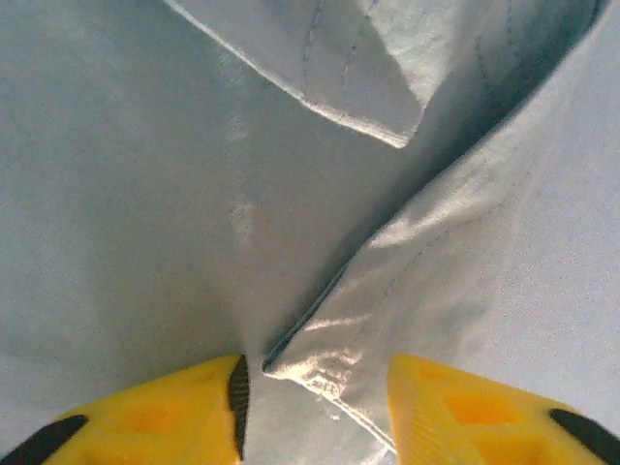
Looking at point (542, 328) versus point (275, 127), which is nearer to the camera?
point (275, 127)

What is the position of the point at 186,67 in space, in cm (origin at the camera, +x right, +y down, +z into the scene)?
(-2.0, -2.7, 6.2)

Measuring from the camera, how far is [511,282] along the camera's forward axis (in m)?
0.10

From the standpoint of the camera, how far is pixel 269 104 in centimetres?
6.8

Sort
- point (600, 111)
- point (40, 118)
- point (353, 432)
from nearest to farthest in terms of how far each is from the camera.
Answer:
point (40, 118) → point (600, 111) → point (353, 432)

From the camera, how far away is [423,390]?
0.07 meters

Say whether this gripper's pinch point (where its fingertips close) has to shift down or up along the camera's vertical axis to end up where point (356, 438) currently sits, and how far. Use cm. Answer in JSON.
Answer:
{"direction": "down", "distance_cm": 3.0}

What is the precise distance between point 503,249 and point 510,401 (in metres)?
0.04

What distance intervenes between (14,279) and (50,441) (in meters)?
0.03

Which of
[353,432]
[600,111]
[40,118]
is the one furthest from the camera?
[353,432]

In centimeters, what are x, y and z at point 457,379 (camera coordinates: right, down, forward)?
(2.9, 2.9, 7.5)

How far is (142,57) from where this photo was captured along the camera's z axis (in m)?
0.06

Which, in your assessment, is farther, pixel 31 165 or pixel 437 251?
pixel 437 251

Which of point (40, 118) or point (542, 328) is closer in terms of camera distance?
point (40, 118)

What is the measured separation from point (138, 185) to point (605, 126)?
0.337 feet

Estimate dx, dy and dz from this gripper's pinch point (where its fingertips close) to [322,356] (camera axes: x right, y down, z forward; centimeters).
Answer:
(0.1, -0.4, 0.3)

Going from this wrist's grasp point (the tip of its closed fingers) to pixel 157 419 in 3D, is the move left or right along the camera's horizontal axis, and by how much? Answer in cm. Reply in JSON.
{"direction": "left", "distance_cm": 2.9}

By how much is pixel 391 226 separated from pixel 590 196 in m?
0.06

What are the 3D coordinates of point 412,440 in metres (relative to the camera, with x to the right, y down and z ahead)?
(0.020, 0.040, 0.073)

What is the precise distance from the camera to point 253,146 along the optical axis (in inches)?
2.79

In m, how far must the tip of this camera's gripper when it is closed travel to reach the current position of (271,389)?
0.02

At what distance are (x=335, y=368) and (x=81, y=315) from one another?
0.200 feet

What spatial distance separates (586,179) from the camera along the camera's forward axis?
3.69 inches

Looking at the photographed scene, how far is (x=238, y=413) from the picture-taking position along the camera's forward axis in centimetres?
8.5

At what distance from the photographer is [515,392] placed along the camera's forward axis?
0.229 feet

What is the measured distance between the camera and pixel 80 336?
8.1cm

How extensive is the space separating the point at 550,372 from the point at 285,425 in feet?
0.31
